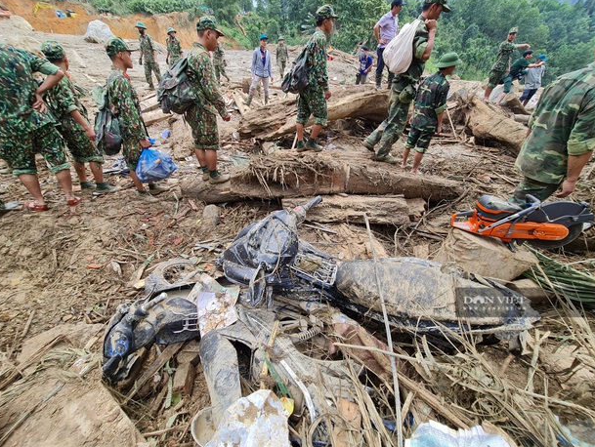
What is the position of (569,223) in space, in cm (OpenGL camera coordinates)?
(238, 0, -233)

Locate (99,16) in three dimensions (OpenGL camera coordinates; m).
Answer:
(-18.95, 19.86, -24.60)

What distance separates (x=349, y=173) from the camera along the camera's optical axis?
364 cm

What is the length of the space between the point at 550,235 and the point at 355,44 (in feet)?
89.1

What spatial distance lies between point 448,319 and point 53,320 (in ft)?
11.3

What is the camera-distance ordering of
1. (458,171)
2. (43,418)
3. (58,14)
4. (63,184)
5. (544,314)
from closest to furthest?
(43,418), (544,314), (63,184), (458,171), (58,14)

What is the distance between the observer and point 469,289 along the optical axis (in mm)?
1910

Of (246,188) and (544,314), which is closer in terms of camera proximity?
(544,314)

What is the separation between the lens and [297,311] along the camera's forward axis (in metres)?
2.18

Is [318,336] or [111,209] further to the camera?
[111,209]

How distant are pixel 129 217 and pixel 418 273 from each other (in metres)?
3.75

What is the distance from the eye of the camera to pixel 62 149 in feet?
11.7

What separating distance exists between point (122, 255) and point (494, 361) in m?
3.83

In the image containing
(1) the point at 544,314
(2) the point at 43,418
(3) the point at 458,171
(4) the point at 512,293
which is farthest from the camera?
(3) the point at 458,171

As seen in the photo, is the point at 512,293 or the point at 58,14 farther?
the point at 58,14

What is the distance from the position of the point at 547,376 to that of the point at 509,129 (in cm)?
580

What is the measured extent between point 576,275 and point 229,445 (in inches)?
121

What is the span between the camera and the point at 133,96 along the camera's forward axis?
3567 millimetres

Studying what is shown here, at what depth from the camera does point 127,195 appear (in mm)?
4161

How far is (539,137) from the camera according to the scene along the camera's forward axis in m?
2.71

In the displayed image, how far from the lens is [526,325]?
1814mm

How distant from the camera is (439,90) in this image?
3.76m

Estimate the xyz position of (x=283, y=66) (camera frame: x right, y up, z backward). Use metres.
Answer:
(-0.64, 7.31, -12.12)
